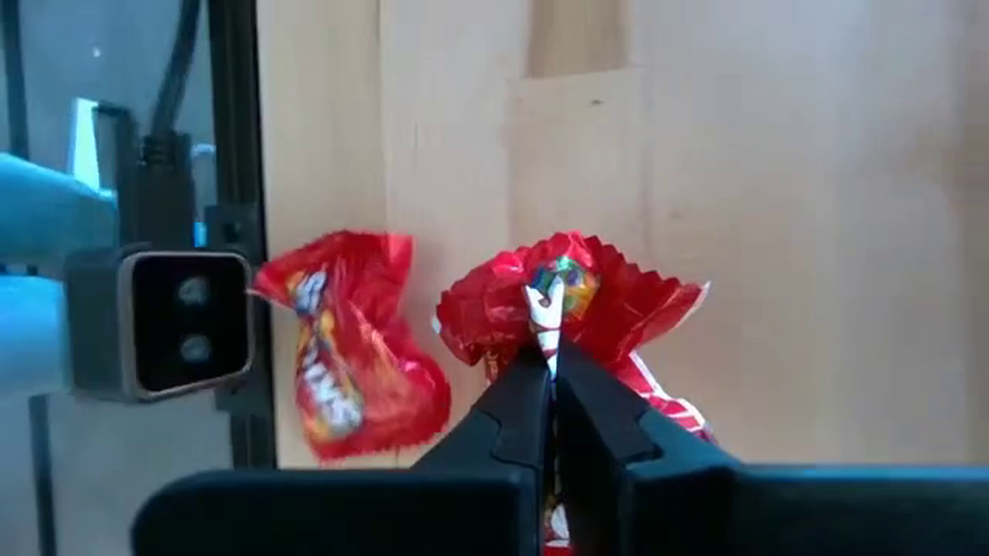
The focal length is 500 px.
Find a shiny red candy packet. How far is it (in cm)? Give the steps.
Pixel: (373, 386)
Endpoints: (325, 236), (380, 450)
Span in pixels = √((380 − 325)² + (450 − 236)²) = 221 px
Actual span ≈ 6.9 cm
Distance = focal length × actual span ÷ span in pixels = 500 × 6.9 ÷ 221 = 15.6 cm
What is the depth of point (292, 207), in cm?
18.4
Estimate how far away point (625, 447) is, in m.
0.06
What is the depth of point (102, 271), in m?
0.14
